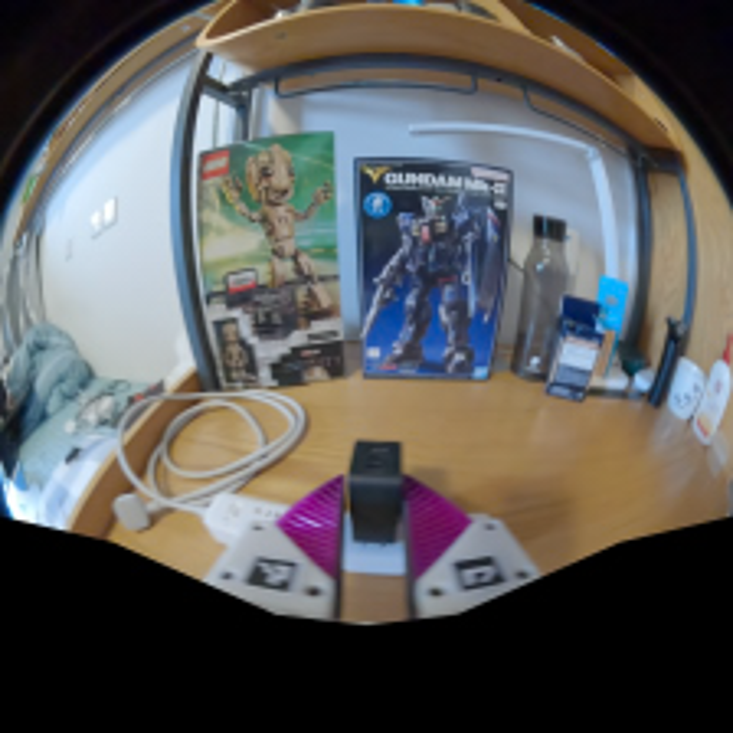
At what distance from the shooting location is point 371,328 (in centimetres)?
38.1

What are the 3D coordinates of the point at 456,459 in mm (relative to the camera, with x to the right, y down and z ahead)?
(92, 97, 275)

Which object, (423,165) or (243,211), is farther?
(243,211)

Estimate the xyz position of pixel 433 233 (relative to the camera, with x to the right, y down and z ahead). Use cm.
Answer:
(7.8, -15.5, 30.7)

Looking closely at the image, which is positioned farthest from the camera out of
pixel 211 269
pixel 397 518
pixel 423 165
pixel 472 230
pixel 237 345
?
pixel 237 345

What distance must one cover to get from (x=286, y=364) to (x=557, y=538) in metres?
0.393

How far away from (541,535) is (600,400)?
286mm

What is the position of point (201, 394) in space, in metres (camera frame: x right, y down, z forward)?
(-0.236, 0.041, 0.356)

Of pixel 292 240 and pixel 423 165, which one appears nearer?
pixel 423 165

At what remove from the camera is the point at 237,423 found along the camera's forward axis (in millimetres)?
333

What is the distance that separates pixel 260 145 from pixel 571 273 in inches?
21.70

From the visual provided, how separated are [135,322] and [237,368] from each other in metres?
0.558

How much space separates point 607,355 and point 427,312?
0.312m

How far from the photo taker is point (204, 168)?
10.37 inches

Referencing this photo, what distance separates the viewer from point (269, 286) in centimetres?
35.1

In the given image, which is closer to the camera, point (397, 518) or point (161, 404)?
point (397, 518)

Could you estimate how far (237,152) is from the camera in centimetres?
26.5

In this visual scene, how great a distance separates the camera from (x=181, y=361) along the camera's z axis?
1.852ft

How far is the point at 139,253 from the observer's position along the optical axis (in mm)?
523

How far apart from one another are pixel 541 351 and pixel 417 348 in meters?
0.196

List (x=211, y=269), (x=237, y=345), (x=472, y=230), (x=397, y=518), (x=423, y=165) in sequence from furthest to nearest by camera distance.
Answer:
(x=237, y=345)
(x=211, y=269)
(x=472, y=230)
(x=423, y=165)
(x=397, y=518)

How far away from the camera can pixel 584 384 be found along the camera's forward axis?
1.067 feet

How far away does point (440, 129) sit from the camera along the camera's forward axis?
0.320 m
